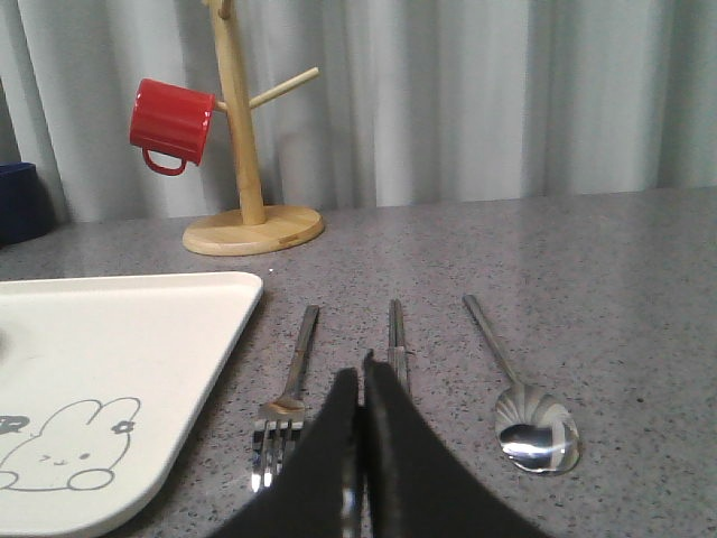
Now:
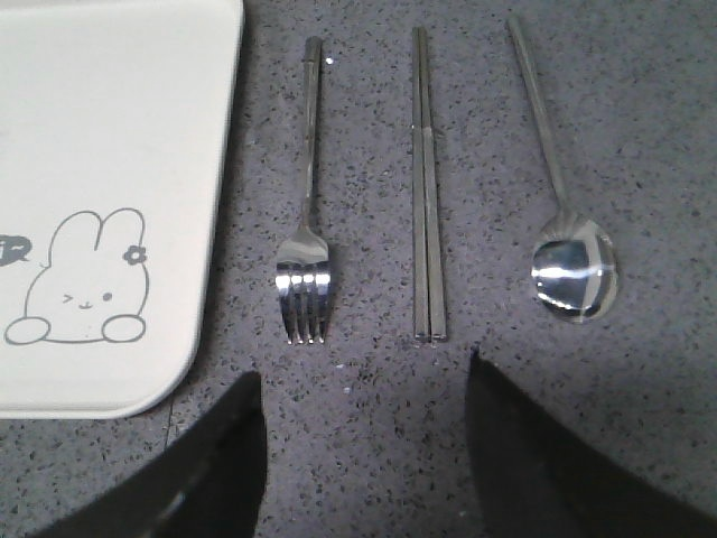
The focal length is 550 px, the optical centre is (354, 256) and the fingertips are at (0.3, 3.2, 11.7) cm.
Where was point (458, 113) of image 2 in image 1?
[426, 343]
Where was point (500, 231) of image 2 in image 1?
[466, 411]
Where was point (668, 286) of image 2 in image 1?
[628, 448]
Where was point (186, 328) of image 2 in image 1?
[149, 475]
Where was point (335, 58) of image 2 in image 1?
[329, 316]
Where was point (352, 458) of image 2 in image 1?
out of view
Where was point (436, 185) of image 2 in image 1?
[407, 383]
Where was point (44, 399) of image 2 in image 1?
out of view
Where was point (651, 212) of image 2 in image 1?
[600, 399]
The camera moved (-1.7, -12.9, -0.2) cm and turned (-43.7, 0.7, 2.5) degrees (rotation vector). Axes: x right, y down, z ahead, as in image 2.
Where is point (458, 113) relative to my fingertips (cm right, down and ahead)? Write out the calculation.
Match in image 1: (426, 343)
Lens distortion: small
With the camera's turn undone = (426, 343) rotated by (43.7, -0.7, -2.5) degrees = (426, -129)
Parallax in y = -129 - 113 = -242 px
Pixels from centre = -129 - 256 = -385 px
Depth = (focal length * move down - pixels from centre * move ahead) / parallax = (550 * (-12.9) - (-385) * (-0.2)) / (-242) = (-7095 - 77) / (-242) = -7172 / (-242) = 29.6 cm
Right of the camera = (x - centre x) * depth / focal length = (458 - 354) * 29.6 / 550 = 5.6 cm
Down from the camera = (y - centre y) * depth / focal length = (113 - 256) * 29.6 / 550 = -7.7 cm
Offset = (right, down, depth) - fingertips = (5.6, -7.7, 29.6) - (0.3, 3.2, 11.7) = (5.3, -10.9, 17.9) cm
If I closed now, would that point be between the fingertips? no
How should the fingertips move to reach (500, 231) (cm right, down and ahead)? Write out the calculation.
Match in image 1: (466, 411)
Lens distortion: small
With the camera's turn undone = (466, 411) rotated by (43.7, -0.7, -2.5) degrees = (466, -41)
Parallax in y = -41 - 231 = -272 px
Pixels from centre = -41 - 256 = -297 px
Depth = (focal length * move down - pixels from centre * move ahead) / parallax = (550 * (-12.9) - (-297) * (-0.2)) / (-272) = (-7095 - 59.4) / (-272) = -7154.4 / (-272) = 26.3 cm
Right of the camera = (x - centre x) * depth / focal length = (500 - 354) * 26.3 / 550 = 7.0 cm
Down from the camera = (y - centre y) * depth / focal length = (231 - 256) * 26.3 / 550 = -1.2 cm
Offset = (right, down, depth) - fingertips = (7.0, -1.2, 26.3) - (0.3, 3.2, 11.7) = (6.7, -4.4, 14.6) cm
If I closed now, would that point be between the fingertips? no
